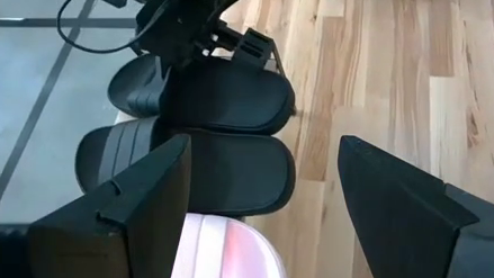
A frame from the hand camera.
Tell me the up/down offset of the pink slide relative to the end effector's line of sight in the wrist image.
19 cm down
how far ahead along the gripper direction is the pink slide
15 cm
Should you shift left or right to be lined up with the pink slide?
left
